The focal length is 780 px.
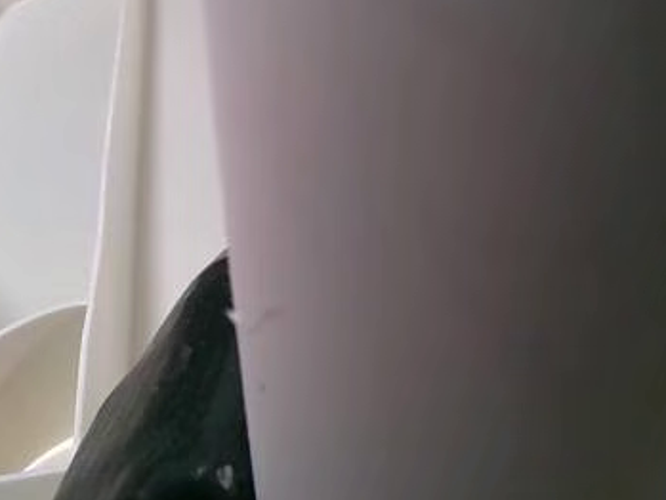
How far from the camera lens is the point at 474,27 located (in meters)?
0.04

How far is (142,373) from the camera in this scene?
6.8 cm

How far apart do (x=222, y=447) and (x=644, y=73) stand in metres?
0.04

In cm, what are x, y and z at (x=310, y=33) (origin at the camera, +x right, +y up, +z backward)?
(-0.2, 1.4, -5.0)

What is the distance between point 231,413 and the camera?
64 mm

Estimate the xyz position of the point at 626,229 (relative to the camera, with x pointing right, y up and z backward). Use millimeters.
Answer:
(19, 1, -49)

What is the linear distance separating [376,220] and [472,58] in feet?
0.04

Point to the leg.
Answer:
(579, 155)

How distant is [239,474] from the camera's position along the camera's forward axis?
62 millimetres

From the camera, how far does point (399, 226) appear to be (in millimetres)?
53

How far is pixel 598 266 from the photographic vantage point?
50 millimetres

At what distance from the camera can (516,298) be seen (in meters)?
0.05

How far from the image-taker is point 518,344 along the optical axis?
0.180ft
